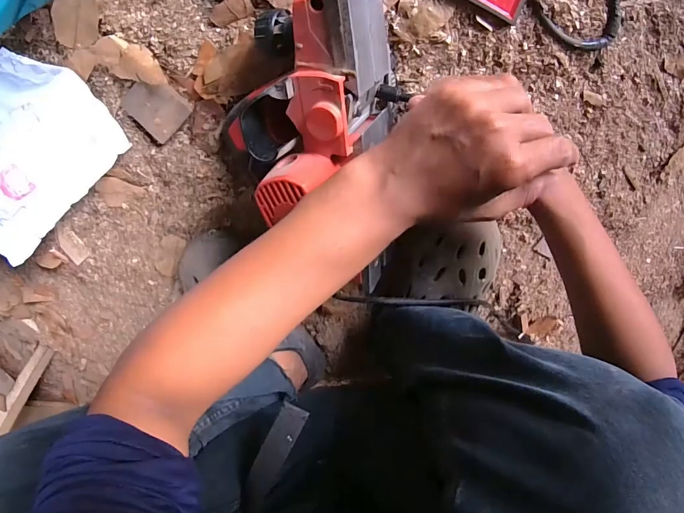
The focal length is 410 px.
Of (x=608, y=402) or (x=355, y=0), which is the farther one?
(x=355, y=0)

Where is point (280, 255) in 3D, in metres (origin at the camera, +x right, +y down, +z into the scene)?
(-0.039, -0.001, 0.255)

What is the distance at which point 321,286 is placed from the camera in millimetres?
268

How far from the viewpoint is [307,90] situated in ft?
0.899

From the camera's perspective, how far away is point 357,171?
263mm

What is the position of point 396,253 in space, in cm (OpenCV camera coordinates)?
(6.3, -0.3, 46.5)

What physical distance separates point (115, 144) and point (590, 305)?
503 millimetres

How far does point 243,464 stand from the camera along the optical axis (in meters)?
0.349

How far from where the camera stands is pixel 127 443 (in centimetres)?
19.8

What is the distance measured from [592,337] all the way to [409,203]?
0.234m

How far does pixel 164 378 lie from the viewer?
0.779ft

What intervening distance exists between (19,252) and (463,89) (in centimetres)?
54.3

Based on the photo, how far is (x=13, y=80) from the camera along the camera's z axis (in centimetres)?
30.6

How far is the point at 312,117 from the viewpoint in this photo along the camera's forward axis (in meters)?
0.278

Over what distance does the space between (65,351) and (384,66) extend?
70.6 centimetres

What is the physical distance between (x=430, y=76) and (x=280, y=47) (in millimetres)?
149

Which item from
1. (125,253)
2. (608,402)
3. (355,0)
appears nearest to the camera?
(608,402)

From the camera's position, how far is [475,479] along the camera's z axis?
170 mm

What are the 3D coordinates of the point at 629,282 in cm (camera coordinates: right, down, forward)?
(25.4, 2.6, 28.9)

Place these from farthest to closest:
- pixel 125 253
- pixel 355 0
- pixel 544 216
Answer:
pixel 125 253 → pixel 544 216 → pixel 355 0

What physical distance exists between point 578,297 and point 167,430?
13.84 inches
